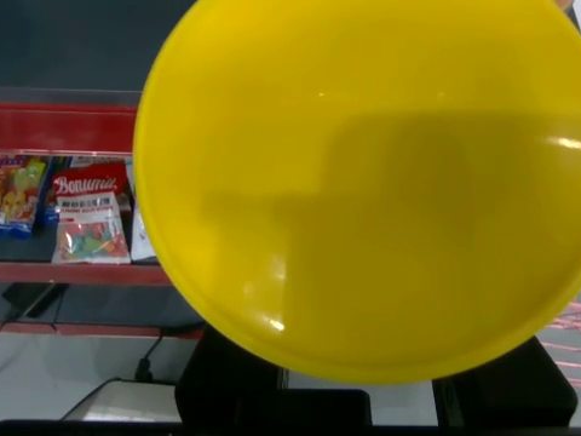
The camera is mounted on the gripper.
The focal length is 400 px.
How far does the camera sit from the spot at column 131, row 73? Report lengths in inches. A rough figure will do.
11 inches.
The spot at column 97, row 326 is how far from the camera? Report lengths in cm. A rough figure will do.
108 centimeters.
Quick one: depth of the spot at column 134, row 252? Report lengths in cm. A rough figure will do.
68 centimeters.
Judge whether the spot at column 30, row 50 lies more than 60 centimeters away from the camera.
No.
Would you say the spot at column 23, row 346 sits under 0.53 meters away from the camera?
No.
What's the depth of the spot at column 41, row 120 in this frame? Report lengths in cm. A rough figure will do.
29 centimeters.
